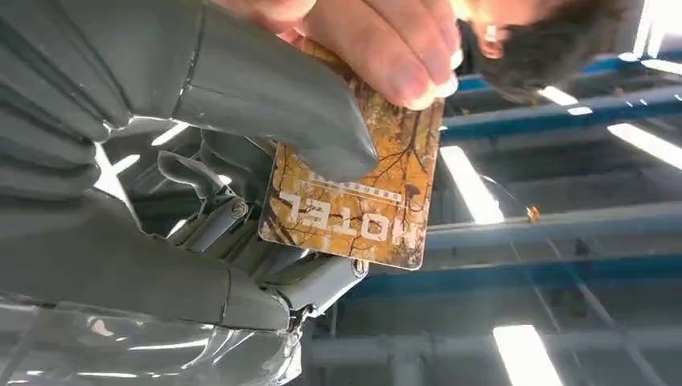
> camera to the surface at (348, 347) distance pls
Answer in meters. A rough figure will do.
About 2.0 m.
